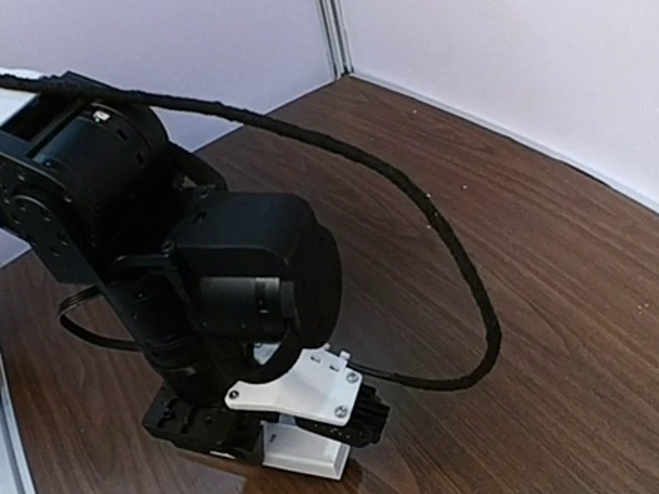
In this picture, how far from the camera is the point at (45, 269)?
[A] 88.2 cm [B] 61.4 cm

[B] 61.4 cm

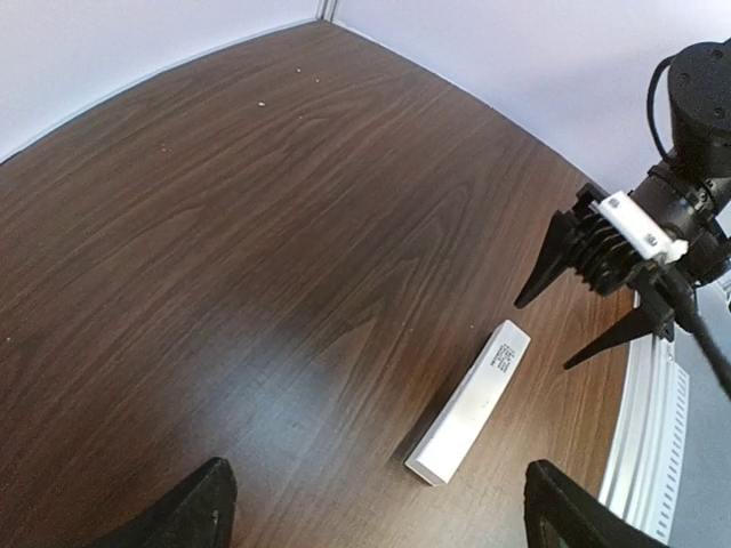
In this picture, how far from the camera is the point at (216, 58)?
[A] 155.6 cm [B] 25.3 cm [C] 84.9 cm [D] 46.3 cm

[D] 46.3 cm

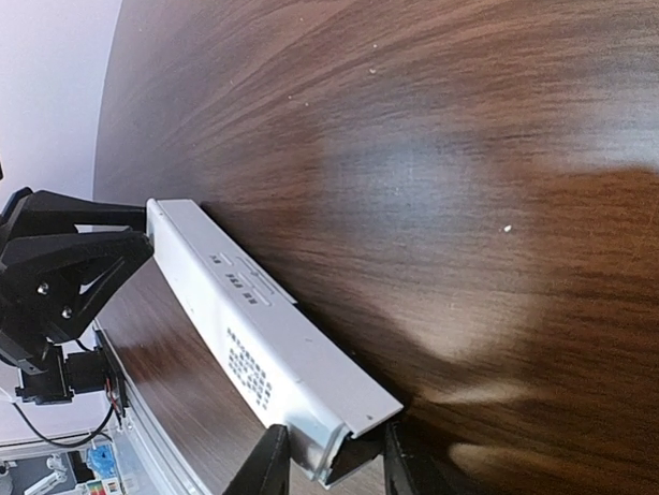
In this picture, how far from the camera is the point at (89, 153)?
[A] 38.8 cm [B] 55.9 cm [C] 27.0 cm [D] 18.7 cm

[B] 55.9 cm

